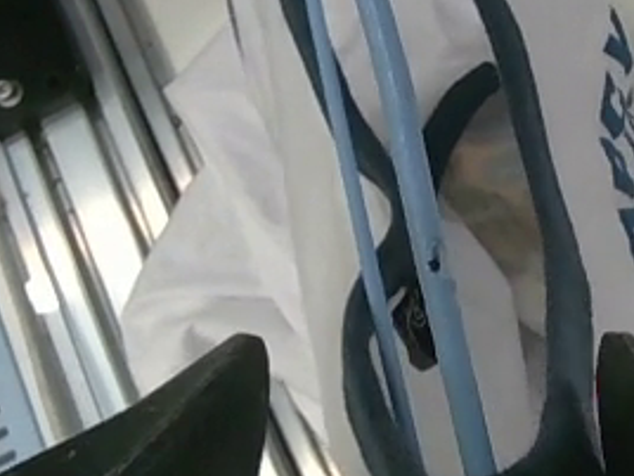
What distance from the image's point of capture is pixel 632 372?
12.2 centimetres

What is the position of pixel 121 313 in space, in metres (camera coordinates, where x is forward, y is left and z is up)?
(0.409, 0.081, -0.032)

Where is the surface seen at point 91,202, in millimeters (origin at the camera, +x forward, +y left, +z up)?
(447, 102, 16)

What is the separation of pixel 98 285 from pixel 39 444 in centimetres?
7.2

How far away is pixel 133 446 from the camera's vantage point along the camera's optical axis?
0.100 metres

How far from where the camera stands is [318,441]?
1.294ft

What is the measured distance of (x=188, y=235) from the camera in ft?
1.341

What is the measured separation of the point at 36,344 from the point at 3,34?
0.152 meters

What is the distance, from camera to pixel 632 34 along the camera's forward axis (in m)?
0.402

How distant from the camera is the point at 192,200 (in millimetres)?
416

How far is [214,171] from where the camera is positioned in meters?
0.410

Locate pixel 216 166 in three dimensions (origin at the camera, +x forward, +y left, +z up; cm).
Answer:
(40.5, 4.1, 3.0)

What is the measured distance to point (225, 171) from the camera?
40.0 cm

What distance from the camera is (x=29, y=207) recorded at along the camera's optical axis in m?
0.454

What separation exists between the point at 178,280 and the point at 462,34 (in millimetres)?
158
